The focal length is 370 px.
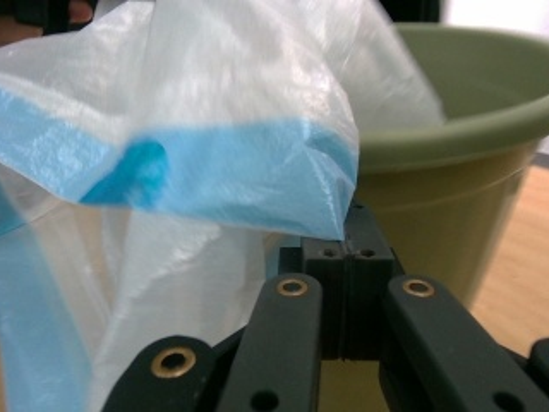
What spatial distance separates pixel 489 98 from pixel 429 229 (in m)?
0.136

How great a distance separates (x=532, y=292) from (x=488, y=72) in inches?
7.32

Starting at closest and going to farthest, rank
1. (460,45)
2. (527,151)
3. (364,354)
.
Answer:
1. (364,354)
2. (527,151)
3. (460,45)

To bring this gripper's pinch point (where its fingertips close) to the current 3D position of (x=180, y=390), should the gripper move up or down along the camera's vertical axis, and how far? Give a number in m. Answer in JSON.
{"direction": "down", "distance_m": 0.018}

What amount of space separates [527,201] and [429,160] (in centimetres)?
36.6

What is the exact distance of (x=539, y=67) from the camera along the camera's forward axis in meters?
0.181

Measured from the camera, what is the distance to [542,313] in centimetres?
27.4

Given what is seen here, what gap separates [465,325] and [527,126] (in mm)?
82

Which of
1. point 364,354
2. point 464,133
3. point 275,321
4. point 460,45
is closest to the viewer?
point 275,321

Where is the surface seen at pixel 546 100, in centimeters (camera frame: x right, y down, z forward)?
(8.9, -3.4, 11.5)

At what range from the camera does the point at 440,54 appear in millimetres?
247

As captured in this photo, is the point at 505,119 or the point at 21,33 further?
the point at 21,33

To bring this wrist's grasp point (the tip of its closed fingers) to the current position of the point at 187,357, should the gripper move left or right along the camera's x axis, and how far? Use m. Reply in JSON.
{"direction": "left", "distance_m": 0.030}

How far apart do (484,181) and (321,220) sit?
0.076 m

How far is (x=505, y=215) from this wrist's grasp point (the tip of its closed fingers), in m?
0.104

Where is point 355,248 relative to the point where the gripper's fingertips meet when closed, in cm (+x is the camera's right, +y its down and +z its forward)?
(0.2, 0.1, -2.9)

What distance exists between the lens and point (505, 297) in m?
0.291

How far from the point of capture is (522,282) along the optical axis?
30.1 cm

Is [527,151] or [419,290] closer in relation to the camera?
[419,290]

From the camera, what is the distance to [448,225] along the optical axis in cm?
14.1

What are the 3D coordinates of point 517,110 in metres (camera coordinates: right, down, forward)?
(0.076, -0.030, 0.112)

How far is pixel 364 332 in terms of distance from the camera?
81 millimetres

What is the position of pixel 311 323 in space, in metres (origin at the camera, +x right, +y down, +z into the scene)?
(0.006, 0.020, 0.061)

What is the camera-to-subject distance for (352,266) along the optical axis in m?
0.079

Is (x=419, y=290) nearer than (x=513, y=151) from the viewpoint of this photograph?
Yes

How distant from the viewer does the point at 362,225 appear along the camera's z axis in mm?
93
